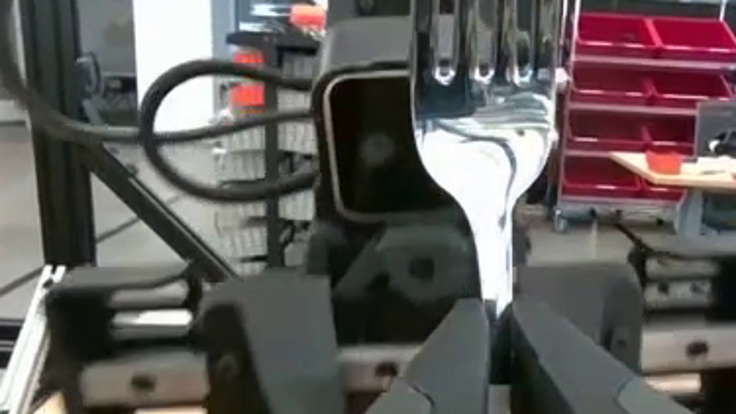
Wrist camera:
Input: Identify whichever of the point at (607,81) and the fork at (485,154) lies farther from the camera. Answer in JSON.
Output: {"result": "point at (607,81)"}
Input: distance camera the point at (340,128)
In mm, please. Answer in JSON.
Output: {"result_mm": 164}
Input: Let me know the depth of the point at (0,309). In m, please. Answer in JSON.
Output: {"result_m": 2.660}
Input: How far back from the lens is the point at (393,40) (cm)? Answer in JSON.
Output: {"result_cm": 16.3}
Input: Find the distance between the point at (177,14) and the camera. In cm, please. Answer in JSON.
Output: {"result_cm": 491.4}
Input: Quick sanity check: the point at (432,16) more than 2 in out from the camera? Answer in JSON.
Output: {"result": true}
